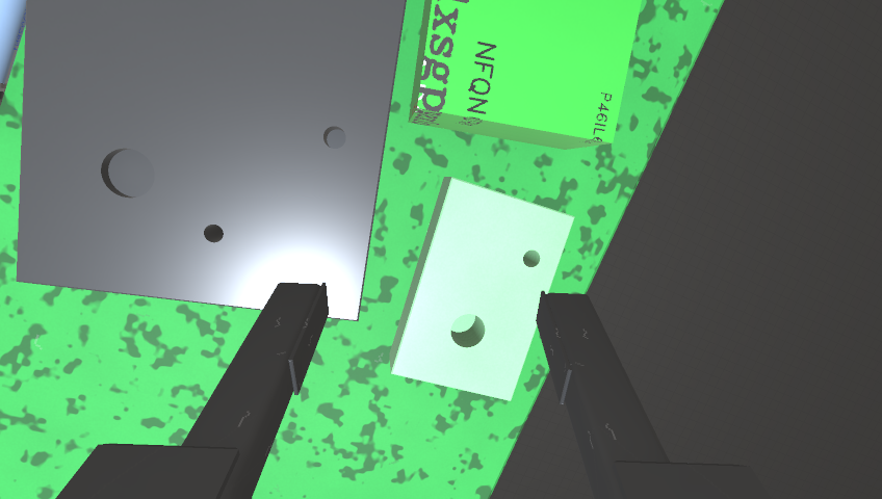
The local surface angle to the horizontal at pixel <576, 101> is 0°.
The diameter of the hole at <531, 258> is 0.6 cm.
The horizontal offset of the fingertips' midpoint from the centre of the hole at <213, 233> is 6.0 cm.
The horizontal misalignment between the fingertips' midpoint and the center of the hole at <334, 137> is 4.9 cm.
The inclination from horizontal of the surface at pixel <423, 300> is 0°.
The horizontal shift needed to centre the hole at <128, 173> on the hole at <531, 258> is 12.2 cm.
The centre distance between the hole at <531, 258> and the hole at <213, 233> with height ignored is 10.0 cm.
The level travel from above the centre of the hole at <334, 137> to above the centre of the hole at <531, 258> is 7.7 cm.
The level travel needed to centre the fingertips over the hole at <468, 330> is 3.0 cm.
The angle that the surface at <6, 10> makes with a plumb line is 33°.
